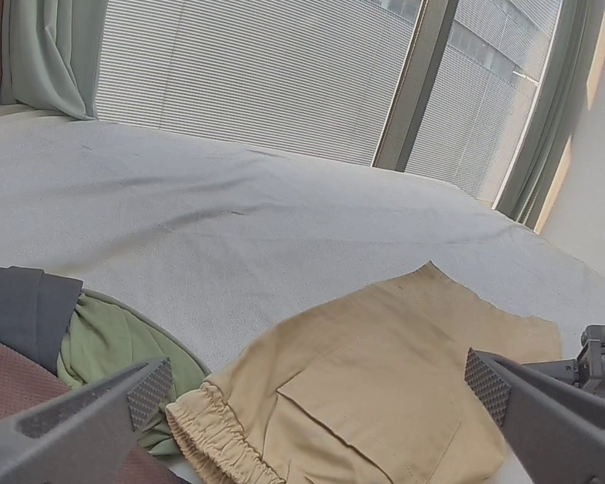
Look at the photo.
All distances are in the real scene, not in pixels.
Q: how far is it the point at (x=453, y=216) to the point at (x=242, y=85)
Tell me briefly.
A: Roughly 894 mm in a straight line.
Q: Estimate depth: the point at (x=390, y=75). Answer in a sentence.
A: It's 1320 mm away.
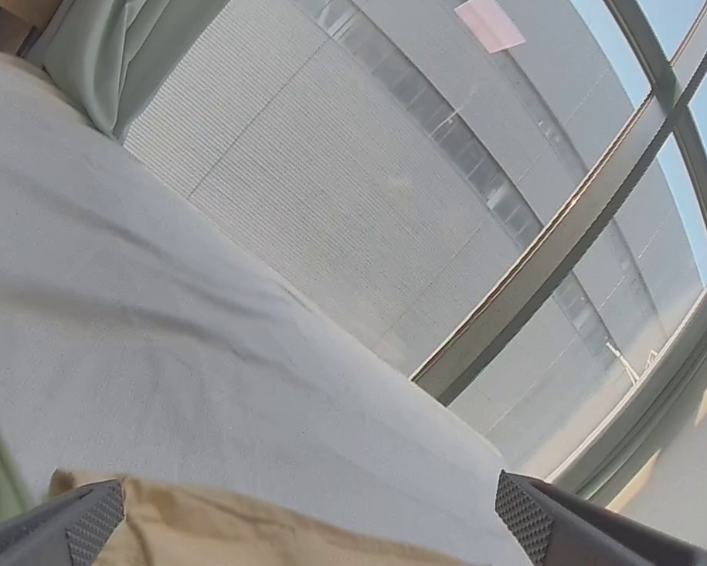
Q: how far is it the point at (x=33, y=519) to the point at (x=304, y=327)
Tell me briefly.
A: Roughly 741 mm in a straight line.
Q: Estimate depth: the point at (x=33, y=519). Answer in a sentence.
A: It's 55 mm away.
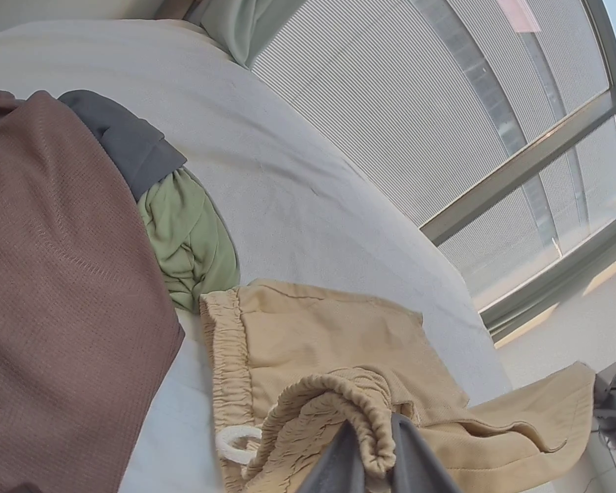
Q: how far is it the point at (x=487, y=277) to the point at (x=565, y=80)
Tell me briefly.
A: Roughly 1440 mm in a straight line.
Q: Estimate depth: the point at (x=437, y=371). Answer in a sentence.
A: It's 398 mm away.
